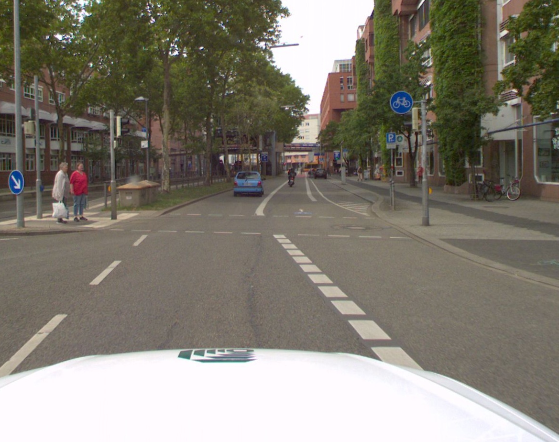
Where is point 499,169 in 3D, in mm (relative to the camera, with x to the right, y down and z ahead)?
(10800, -2685, 25272)

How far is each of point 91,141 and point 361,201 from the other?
4980 centimetres

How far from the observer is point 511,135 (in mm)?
23862

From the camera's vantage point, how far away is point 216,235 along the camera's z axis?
35.5 feet

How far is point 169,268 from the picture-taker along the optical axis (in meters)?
7.18

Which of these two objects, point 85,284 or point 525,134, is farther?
point 525,134

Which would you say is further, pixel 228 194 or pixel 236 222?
pixel 228 194

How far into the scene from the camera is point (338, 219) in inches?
570

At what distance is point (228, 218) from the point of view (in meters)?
14.2

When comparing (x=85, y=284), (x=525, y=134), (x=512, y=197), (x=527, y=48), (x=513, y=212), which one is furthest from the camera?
(x=525, y=134)

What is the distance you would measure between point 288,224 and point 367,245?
3635mm

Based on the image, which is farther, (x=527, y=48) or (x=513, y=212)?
(x=513, y=212)

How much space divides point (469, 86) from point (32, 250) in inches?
914

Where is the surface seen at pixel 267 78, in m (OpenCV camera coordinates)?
(-1.28, -12.23, 39.43)

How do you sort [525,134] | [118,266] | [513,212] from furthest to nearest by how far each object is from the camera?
[525,134] > [513,212] > [118,266]

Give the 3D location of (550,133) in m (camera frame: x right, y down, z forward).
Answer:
(12.47, -4.20, 23.76)

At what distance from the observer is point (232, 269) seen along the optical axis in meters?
7.19

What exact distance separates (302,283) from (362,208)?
1237 centimetres

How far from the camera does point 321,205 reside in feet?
64.9

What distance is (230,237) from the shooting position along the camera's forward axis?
1049 cm

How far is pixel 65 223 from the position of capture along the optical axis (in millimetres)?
12159

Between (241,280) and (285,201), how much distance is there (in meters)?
15.4

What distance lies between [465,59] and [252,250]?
2077 centimetres
